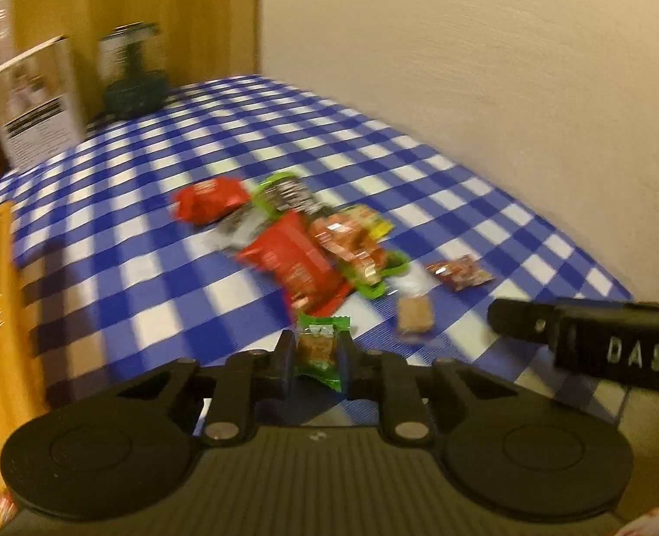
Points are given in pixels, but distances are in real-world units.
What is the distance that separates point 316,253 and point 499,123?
0.263 m

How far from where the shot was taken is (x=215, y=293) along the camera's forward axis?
7.98 inches

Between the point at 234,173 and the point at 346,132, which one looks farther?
the point at 346,132

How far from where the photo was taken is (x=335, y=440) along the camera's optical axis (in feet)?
0.196

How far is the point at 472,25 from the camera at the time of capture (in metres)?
0.253

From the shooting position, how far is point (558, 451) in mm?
46

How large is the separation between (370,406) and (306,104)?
1.523ft

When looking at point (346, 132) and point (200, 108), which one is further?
point (200, 108)

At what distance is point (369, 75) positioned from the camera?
40.7 centimetres

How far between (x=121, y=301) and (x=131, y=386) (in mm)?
149

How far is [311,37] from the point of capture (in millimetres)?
459

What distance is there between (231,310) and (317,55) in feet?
1.574

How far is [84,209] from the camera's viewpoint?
260mm

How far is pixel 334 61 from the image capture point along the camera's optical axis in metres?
0.446

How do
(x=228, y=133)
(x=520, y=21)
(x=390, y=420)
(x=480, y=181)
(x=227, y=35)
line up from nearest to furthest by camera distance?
(x=390, y=420)
(x=520, y=21)
(x=480, y=181)
(x=228, y=133)
(x=227, y=35)

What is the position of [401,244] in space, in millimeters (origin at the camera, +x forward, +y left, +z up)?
(248, -56, 18)

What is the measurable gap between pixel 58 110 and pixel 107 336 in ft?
1.356

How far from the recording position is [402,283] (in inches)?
8.62

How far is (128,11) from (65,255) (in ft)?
1.649

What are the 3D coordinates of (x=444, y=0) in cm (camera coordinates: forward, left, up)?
(25.8, -13.6, 30.2)

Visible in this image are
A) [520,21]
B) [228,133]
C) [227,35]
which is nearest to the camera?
[520,21]

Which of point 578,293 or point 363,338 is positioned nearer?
point 363,338

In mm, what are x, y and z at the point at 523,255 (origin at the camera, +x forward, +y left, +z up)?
(249, -171, 10)
